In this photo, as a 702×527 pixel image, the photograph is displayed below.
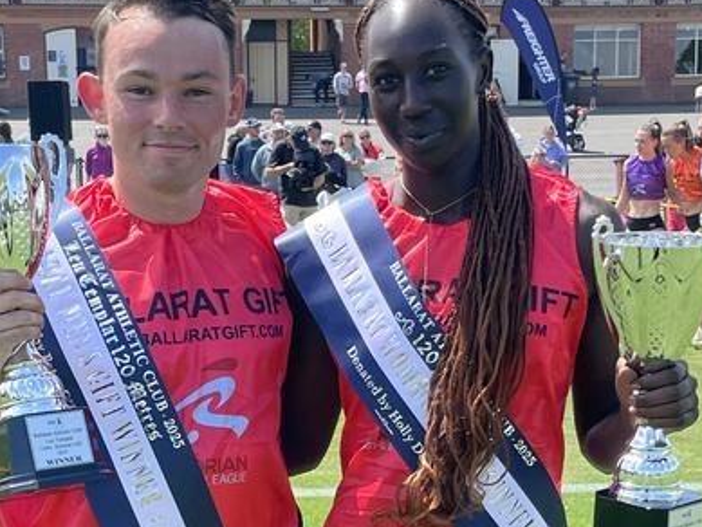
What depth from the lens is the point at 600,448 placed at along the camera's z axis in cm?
224

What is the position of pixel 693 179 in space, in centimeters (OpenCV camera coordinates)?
(279, -68, 1000)

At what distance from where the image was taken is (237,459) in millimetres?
2160

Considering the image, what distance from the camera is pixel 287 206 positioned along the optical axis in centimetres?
1385

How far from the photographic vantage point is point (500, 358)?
204 cm

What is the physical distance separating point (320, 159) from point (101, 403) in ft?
38.7

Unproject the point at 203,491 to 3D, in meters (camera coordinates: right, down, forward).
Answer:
(-0.26, 0.40, 2.15)

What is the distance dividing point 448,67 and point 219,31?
1.35 feet

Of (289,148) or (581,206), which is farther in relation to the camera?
(289,148)

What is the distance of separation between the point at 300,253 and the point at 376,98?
14.1 inches

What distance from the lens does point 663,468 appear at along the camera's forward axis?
6.50ft

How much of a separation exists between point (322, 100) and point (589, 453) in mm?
32471

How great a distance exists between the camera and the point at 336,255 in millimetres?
2279

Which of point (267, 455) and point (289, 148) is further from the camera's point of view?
point (289, 148)

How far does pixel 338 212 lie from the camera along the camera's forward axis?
7.62 ft

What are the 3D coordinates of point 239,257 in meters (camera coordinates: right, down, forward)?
(-0.20, -0.01, 2.23)

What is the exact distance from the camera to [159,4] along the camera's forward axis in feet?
6.92

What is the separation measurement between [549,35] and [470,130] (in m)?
8.49

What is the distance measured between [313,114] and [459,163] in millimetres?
29622

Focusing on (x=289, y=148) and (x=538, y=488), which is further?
(x=289, y=148)

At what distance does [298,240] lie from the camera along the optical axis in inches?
92.0
